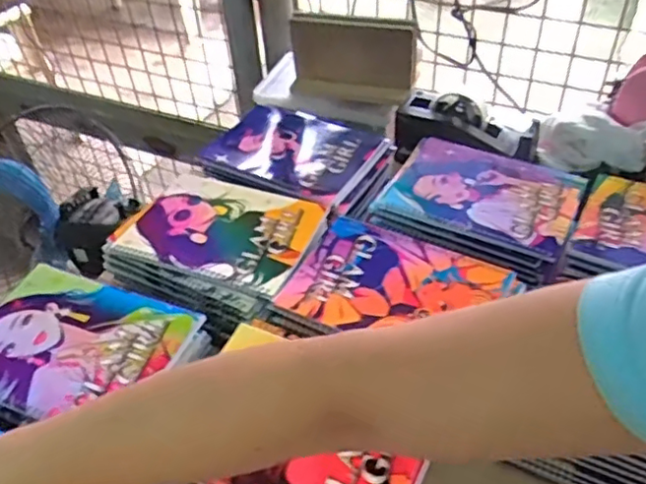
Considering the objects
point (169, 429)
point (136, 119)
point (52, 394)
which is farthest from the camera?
point (136, 119)

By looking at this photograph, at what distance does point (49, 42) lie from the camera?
5.116ft

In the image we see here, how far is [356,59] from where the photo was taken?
1.047 metres

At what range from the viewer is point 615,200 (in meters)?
0.736

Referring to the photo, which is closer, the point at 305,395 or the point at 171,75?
the point at 305,395

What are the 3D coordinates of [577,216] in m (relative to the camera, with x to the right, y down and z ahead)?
(0.297, -0.029, 0.724)

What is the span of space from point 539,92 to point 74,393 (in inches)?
37.03

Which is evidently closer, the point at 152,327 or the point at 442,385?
the point at 442,385

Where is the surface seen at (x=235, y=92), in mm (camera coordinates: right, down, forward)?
(-188, -322, 1340)

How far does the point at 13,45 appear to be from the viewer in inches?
65.74

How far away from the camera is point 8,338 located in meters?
0.601

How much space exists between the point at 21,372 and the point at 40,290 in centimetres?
11.0

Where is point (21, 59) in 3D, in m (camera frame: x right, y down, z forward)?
(-0.818, -0.495, 1.683)

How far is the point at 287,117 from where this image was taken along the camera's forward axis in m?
0.905

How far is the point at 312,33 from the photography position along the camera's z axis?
104.2cm

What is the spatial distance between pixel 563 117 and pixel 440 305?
19.63 inches

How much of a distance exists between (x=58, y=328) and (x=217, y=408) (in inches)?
13.97

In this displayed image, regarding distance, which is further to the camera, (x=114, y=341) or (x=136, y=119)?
(x=136, y=119)

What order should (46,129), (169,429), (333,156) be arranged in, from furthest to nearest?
(46,129)
(333,156)
(169,429)

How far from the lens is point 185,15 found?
1254 mm

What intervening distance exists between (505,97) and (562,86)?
0.099 metres

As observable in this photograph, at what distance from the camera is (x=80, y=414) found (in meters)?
0.332

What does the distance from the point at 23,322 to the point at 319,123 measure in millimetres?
464
